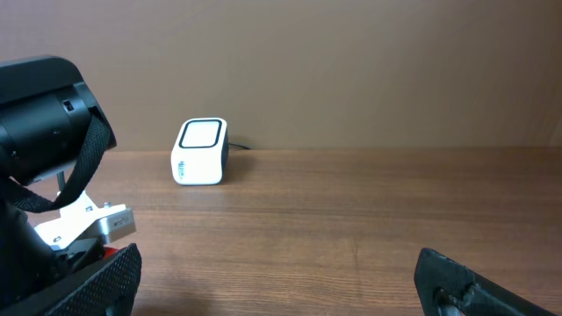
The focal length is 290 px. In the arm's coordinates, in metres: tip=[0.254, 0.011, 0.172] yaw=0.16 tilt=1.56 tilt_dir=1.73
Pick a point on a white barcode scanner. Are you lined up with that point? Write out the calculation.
White barcode scanner: at (199, 152)
Spot straight below the gripper: below the picture
Error right in the picture ≈ -0.143 m
Error up in the picture ≈ 0.378 m
Picture right, in the arm's axes = (cos(yaw), sin(yaw)) = (cos(0.16), sin(0.16)) = (0.987, 0.159)
Picture up, in the arm's axes = (-sin(yaw), cos(yaw)) = (-0.159, 0.987)
Move = error right · picture right + error up · picture up = -0.143 · (0.987, 0.159) + 0.378 · (-0.159, 0.987) = (-0.201, 0.350) m
Target = tip + move = (0.254, 0.011) + (-0.201, 0.350) = (0.053, 0.361) m
Length of the move = √((-0.201)² + 0.350²) = 0.404 m
Lined up (within 0.02 m)? 0.404 ≥ 0.02, so no
